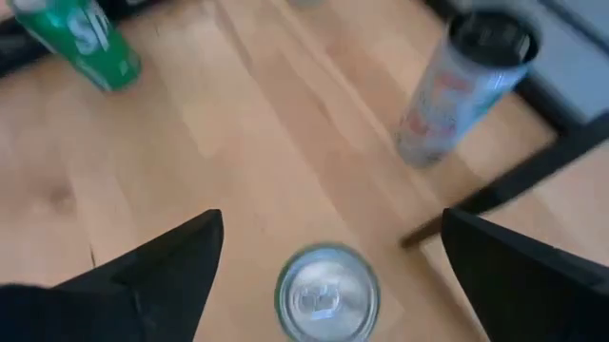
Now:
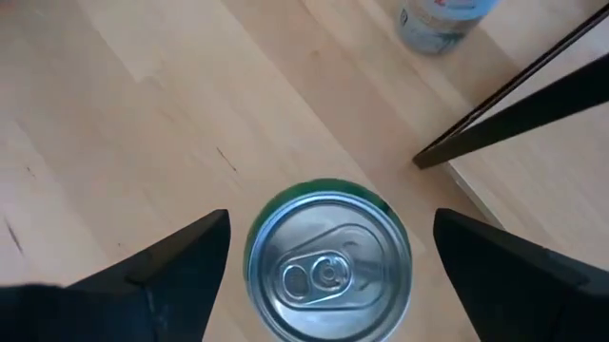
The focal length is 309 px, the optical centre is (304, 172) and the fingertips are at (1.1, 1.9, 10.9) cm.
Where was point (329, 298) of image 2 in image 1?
[325, 311]
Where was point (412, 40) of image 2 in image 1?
[405, 154]
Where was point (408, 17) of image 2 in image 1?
[402, 138]
